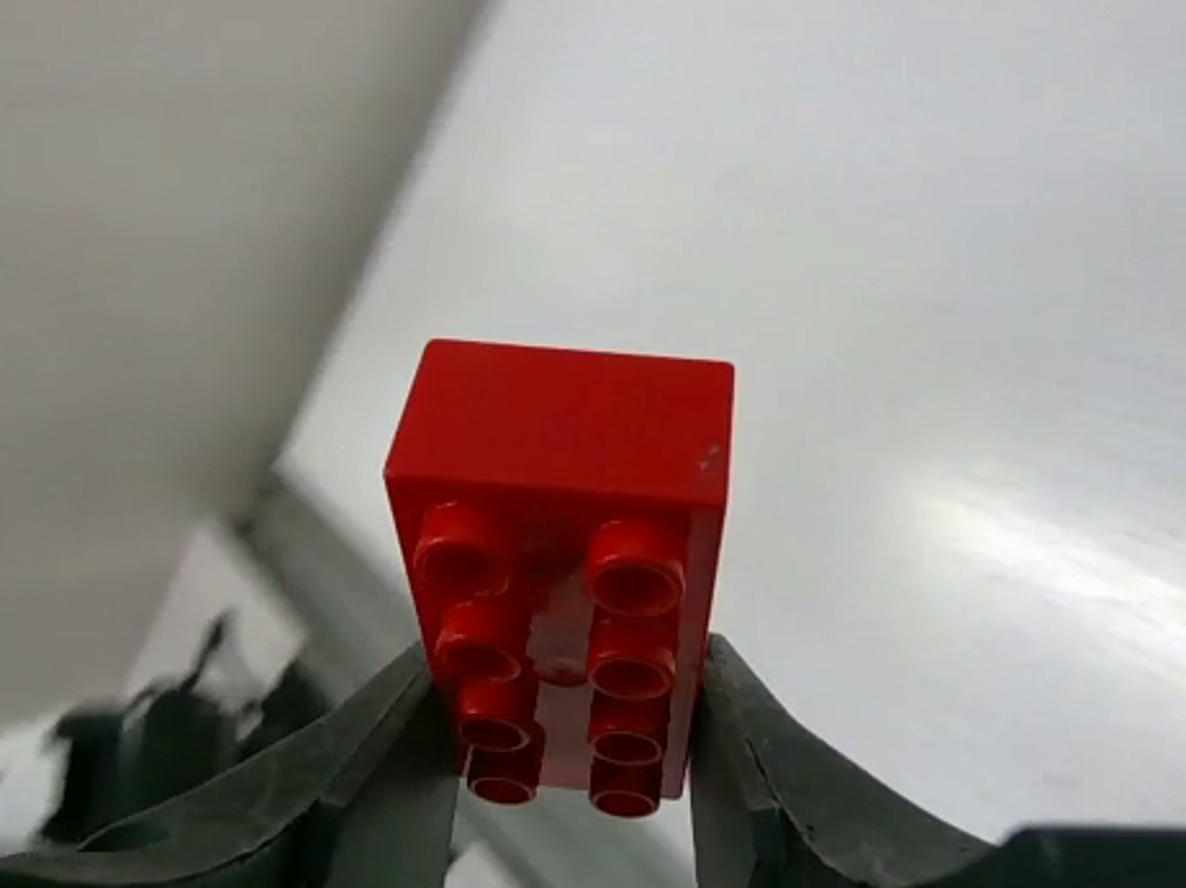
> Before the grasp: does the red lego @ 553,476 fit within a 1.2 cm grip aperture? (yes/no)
no
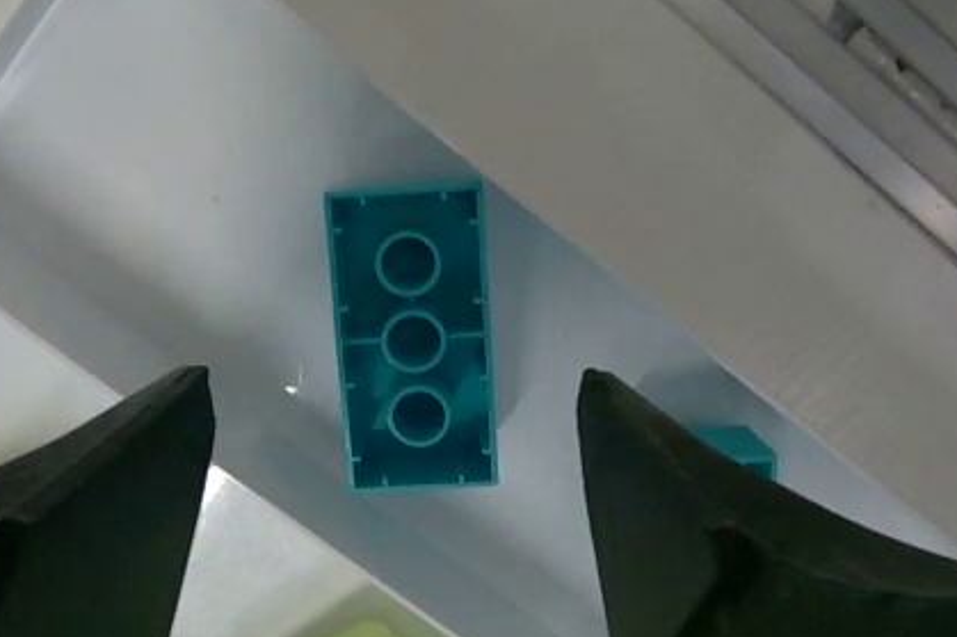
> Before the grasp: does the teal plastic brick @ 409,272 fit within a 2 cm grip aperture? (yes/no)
no
